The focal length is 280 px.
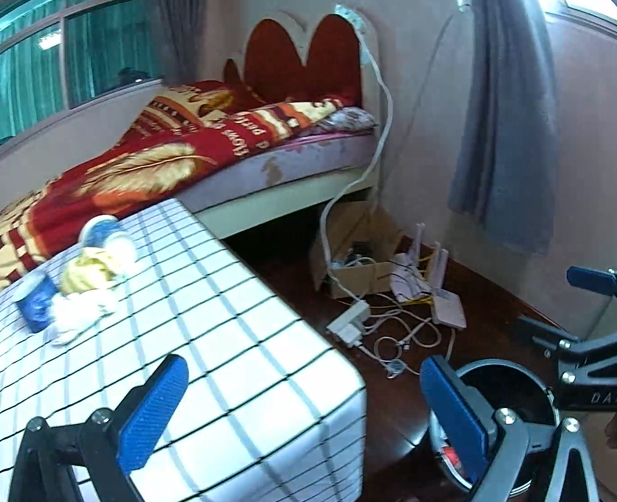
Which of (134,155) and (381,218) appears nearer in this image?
(134,155)

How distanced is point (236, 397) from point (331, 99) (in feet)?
2.861

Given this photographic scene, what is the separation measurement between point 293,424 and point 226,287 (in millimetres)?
152

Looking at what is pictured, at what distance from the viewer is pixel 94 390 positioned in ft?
0.516

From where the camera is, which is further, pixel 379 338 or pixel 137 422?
pixel 379 338

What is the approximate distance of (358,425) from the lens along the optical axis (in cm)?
18.9

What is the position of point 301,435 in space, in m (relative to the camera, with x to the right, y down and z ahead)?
(-0.004, 0.115, 0.145)

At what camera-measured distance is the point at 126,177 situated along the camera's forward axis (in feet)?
1.653

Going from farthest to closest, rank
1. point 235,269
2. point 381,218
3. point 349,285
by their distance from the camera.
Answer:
1. point 381,218
2. point 349,285
3. point 235,269

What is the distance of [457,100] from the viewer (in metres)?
0.652

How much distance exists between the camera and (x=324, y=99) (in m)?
0.794

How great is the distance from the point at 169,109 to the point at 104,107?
2.303 ft

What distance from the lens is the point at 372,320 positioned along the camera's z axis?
0.774m

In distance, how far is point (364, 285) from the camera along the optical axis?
84.2 cm

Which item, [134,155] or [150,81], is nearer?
[134,155]

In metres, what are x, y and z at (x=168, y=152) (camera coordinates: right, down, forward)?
(-0.328, -0.243, 0.567)

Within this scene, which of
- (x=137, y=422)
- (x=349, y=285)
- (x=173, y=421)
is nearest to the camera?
(x=137, y=422)

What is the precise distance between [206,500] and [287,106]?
2.852 ft

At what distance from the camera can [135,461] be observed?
5.3 centimetres

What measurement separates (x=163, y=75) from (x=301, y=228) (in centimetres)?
156.0

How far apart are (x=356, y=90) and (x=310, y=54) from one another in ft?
1.043

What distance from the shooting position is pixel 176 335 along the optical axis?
209 mm

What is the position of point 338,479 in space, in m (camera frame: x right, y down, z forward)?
(0.034, 0.241, 0.218)
